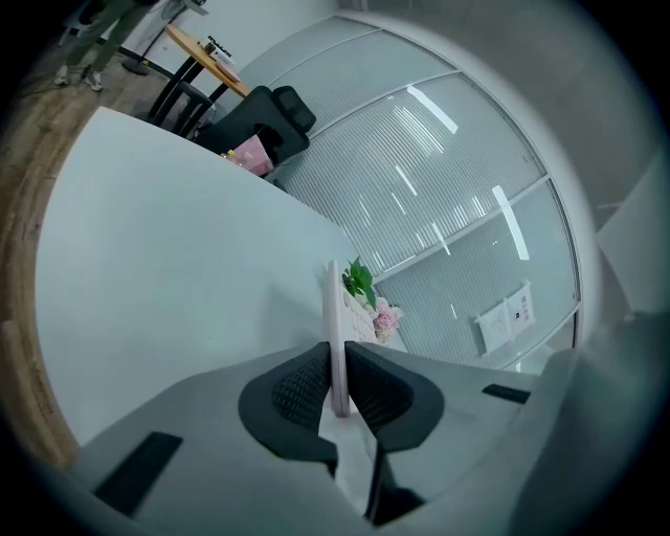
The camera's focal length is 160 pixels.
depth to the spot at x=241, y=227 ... 19.3 cm
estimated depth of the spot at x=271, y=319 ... 16.8 cm
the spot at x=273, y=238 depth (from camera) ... 25.3 cm
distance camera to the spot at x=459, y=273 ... 84.9 cm
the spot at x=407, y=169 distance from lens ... 87.3 cm
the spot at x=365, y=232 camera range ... 98.8 cm
